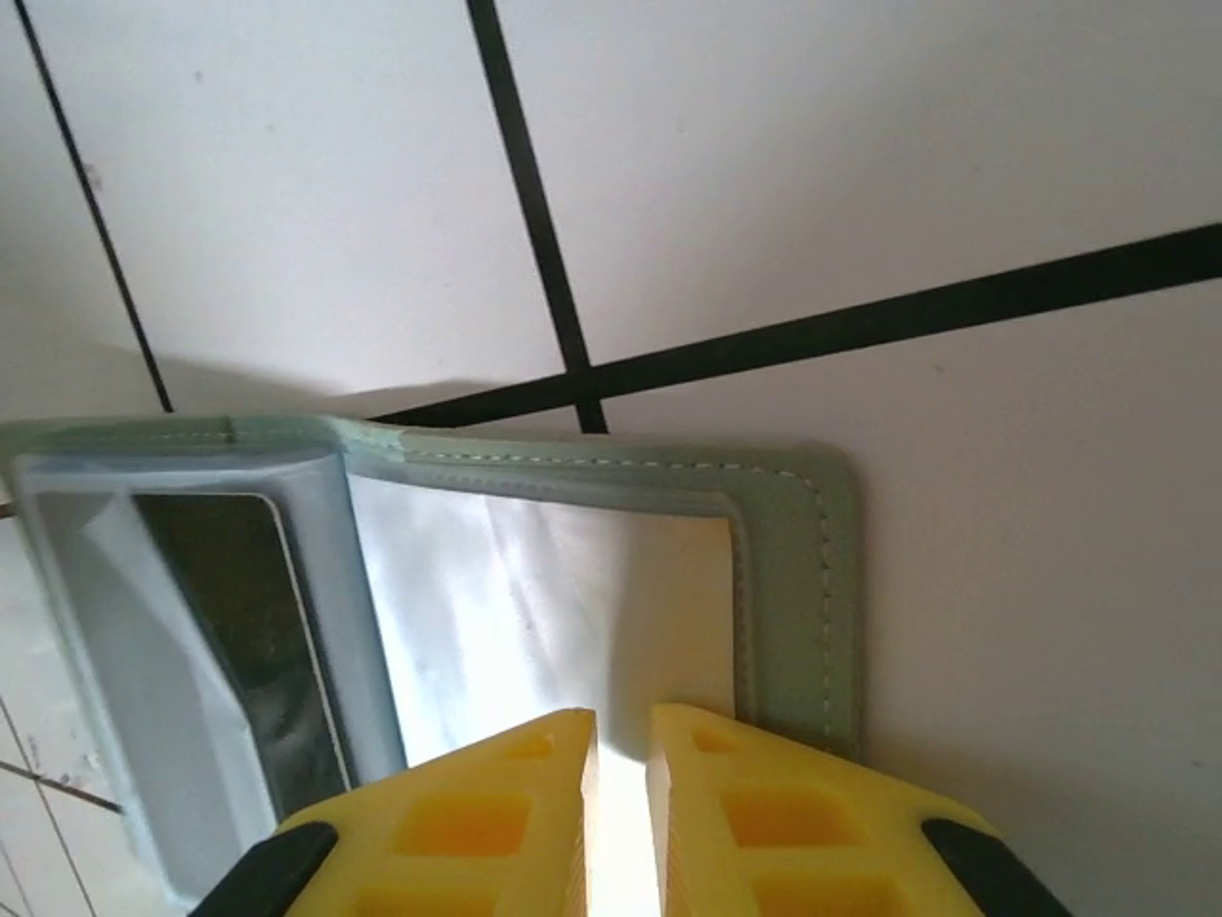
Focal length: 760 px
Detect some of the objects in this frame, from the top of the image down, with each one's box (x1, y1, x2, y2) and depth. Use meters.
green wallet: [0, 415, 861, 902]; 0.120 m
white paper: [349, 478, 733, 917]; 0.104 m

